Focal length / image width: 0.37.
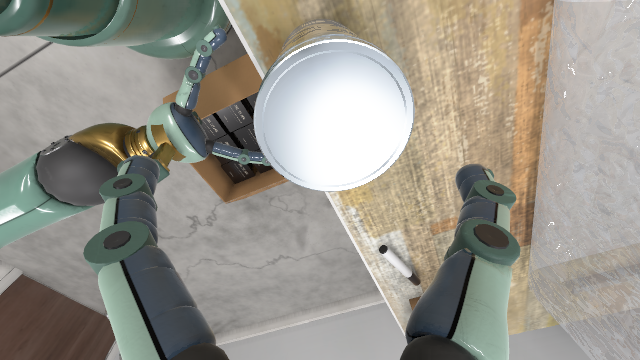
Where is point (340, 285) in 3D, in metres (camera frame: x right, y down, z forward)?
(0.151, 0.777, 1.867)

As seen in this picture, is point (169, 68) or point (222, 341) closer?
point (169, 68)

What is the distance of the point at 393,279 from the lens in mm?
514

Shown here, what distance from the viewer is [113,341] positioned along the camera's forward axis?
1.944 metres

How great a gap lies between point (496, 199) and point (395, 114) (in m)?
0.080

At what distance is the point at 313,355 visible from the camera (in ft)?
5.817

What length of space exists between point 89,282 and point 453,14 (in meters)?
2.392

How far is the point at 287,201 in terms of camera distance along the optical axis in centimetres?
137.3

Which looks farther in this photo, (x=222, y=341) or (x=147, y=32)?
(x=222, y=341)

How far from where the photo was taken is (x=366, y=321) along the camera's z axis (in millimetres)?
1797

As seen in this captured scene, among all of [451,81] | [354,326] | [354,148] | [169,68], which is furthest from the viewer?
[354,326]

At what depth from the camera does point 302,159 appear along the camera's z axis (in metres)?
0.154

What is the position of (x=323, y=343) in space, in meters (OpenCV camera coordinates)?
(0.025, 1.165, 1.806)

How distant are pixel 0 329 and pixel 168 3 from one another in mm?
2156

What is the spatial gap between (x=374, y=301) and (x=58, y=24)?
6.648ft

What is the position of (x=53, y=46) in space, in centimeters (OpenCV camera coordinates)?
(-95.0, -47.6, 90.3)

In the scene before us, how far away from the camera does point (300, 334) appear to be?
192.2cm

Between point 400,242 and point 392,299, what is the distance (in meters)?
0.190

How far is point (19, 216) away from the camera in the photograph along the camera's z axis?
8.46 inches

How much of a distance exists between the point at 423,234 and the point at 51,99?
1.433 metres

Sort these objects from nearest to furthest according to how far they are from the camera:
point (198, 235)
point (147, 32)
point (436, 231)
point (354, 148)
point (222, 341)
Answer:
point (354, 148)
point (436, 231)
point (147, 32)
point (198, 235)
point (222, 341)

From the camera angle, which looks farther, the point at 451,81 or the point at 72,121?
the point at 72,121

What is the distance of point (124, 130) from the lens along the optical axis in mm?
227
